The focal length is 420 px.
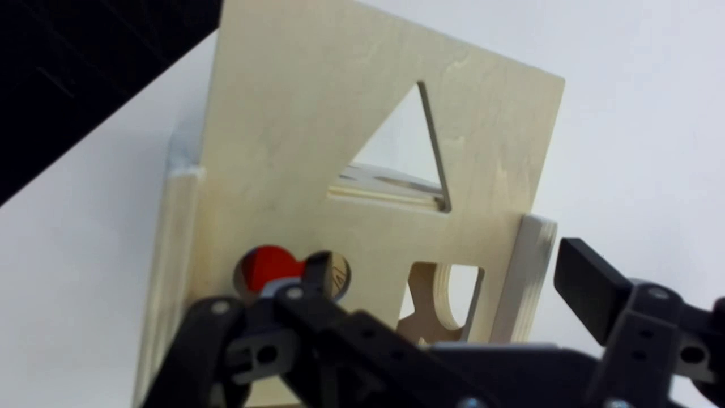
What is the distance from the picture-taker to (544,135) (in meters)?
0.16

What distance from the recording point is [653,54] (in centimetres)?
37.5

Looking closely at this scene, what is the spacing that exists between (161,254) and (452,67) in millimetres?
111

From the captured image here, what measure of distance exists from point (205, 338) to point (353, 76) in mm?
88

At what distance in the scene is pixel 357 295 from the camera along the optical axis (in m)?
0.15

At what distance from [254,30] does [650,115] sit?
40.6 centimetres

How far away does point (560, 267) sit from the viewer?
0.16m

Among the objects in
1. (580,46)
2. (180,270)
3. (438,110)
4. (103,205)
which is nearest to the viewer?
(180,270)

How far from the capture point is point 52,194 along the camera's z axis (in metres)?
0.21

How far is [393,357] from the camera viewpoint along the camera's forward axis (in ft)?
0.28

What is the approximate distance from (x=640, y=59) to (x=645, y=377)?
0.39 meters

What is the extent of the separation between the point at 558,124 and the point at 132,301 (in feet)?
1.09

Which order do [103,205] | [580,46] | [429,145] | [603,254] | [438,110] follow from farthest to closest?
[603,254] > [580,46] > [429,145] > [103,205] > [438,110]

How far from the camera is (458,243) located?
160 millimetres

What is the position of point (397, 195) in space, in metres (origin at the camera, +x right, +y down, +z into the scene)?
(0.012, -0.004, 0.155)

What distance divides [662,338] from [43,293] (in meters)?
0.27

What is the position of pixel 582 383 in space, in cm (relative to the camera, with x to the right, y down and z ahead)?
(4.4, 3.6, 8.5)

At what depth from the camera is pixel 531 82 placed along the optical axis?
154mm

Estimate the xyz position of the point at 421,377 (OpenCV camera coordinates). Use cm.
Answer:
(1.0, 3.2, 7.6)

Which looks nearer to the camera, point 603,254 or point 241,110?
point 241,110

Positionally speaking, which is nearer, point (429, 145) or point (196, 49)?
point (196, 49)

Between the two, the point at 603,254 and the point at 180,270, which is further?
the point at 603,254

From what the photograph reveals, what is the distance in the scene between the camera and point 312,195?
0.14 m
